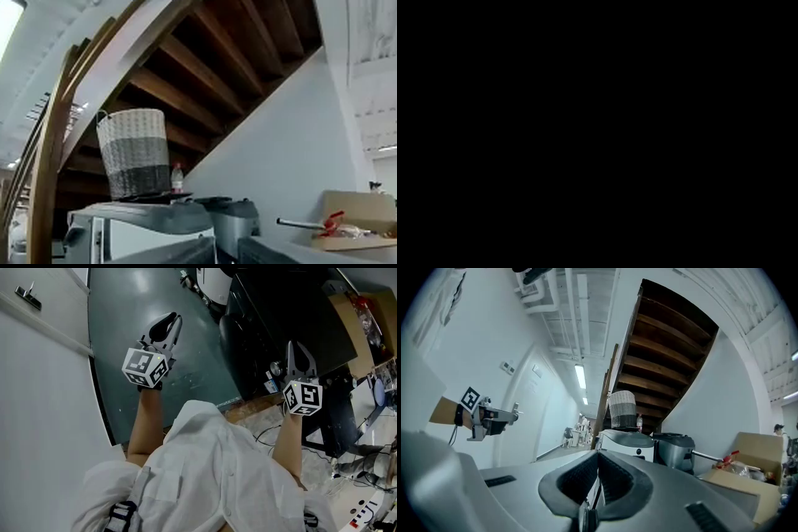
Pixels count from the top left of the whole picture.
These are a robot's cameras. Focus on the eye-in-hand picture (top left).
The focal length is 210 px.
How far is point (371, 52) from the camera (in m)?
2.143
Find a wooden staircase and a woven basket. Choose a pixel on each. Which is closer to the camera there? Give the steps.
Wooden staircase: at (59, 148), depth ~ 132.9 cm
Woven basket: at (136, 151), depth ~ 97.2 cm
Comparison: 97.2 < 132.9
Closer: woven basket
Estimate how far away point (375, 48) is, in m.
2.061
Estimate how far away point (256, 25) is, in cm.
137.7
